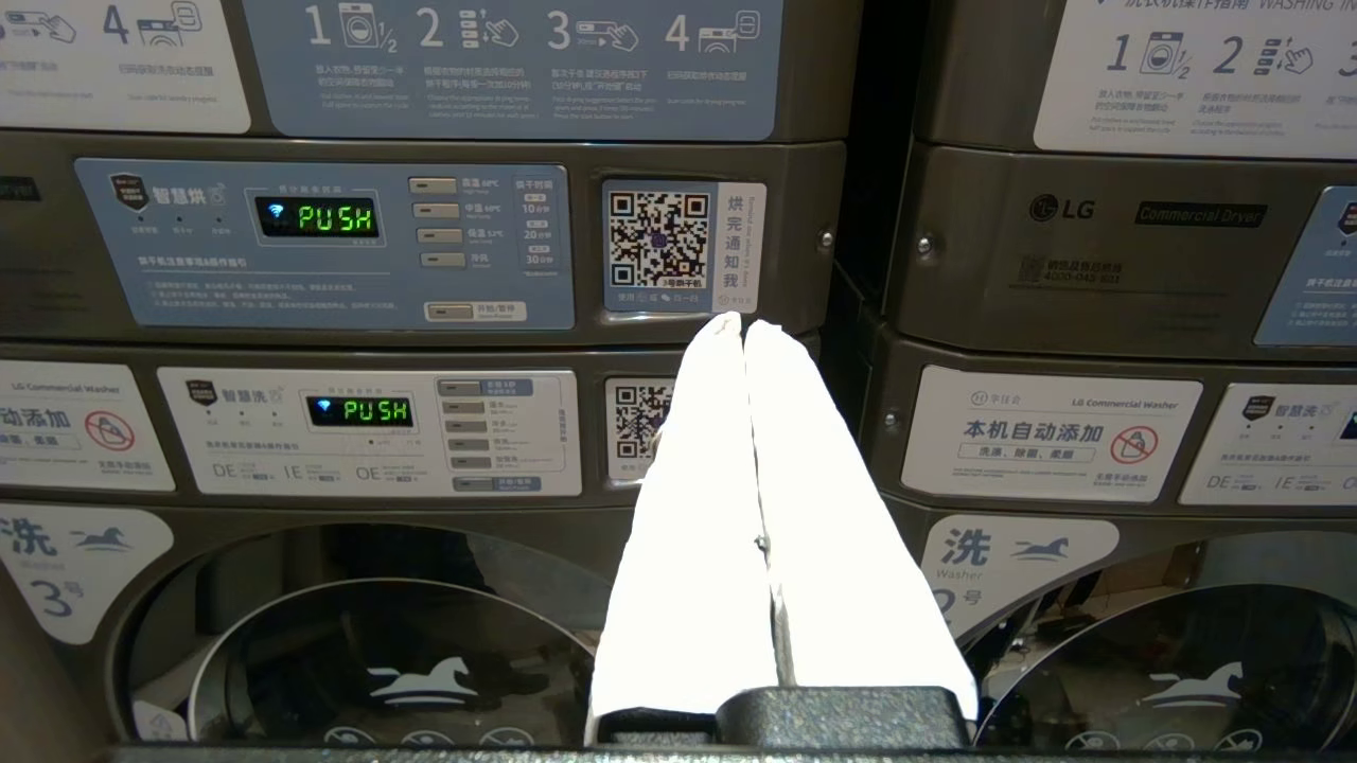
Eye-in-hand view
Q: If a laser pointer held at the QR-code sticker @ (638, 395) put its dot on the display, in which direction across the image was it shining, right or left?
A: left
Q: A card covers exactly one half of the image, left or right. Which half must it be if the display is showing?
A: right
